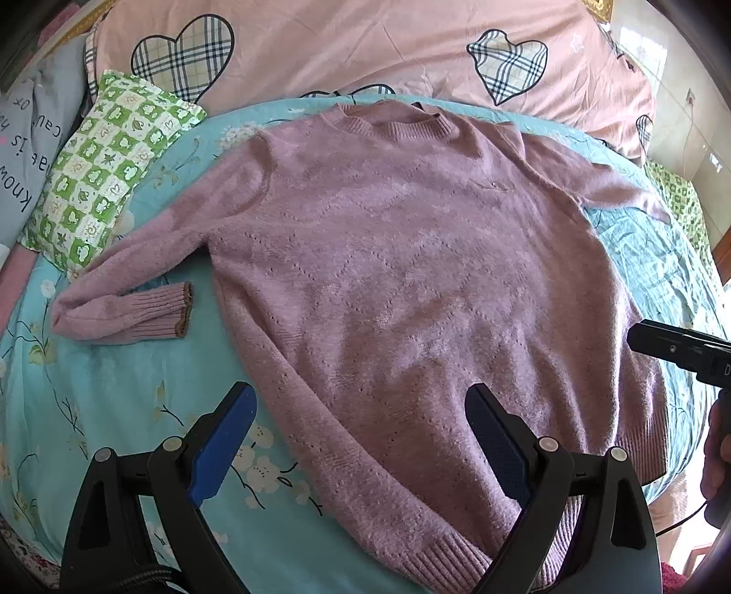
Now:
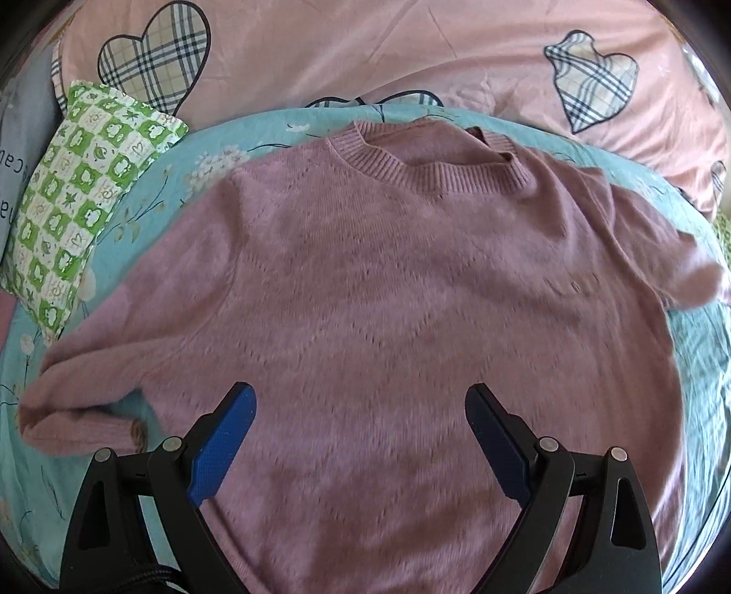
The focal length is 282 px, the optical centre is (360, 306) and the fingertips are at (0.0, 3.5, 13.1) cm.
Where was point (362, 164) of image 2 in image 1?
[345, 126]
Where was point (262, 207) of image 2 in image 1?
[284, 150]
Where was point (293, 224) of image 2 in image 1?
[306, 157]
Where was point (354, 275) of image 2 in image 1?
[348, 178]
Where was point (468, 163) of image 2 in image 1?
[412, 121]
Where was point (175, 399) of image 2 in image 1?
[232, 247]
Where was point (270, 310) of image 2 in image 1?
[298, 197]
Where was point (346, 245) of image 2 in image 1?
[342, 164]
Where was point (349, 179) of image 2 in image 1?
[337, 135]
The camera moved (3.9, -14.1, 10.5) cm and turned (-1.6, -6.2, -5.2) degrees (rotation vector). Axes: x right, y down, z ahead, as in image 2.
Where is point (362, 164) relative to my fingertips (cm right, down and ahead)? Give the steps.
In image 1: (345, 126)
Lens distortion: too large to triangulate
Depth by eye: about 24.7 cm
Right of the camera: about 0.2 cm
Down from the camera: about -13.7 cm
Offset = (right, down, depth) - fingertips = (0.2, -13.7, 24.7) - (0.0, 3.5, 13.1) = (0.2, -17.2, 11.6) cm
Between the fingers? no
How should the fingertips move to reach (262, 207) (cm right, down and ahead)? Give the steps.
In image 1: (284, 150)
Lens distortion: too large to triangulate
Depth by eye: about 23.2 cm
Right of the camera: about -8.9 cm
Down from the camera: about -9.0 cm
Offset = (right, down, depth) - fingertips = (-8.9, -9.0, 23.2) - (0.0, 3.5, 13.1) = (-8.9, -12.5, 10.1) cm
Between the fingers? no
